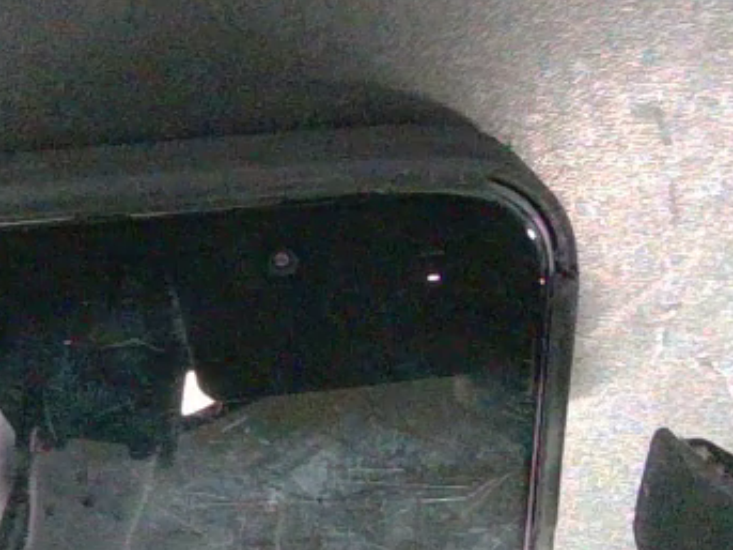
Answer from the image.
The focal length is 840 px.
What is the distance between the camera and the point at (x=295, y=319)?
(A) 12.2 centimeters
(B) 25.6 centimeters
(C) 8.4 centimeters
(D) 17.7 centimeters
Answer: C
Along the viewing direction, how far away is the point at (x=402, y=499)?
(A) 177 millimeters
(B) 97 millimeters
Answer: B
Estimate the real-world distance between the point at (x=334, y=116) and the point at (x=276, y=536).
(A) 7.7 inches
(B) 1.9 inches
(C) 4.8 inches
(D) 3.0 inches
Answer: B
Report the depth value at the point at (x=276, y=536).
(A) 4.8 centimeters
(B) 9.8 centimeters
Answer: B
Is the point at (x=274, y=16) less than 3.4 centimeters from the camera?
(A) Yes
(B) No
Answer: B
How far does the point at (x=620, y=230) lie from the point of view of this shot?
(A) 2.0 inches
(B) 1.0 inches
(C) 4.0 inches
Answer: C
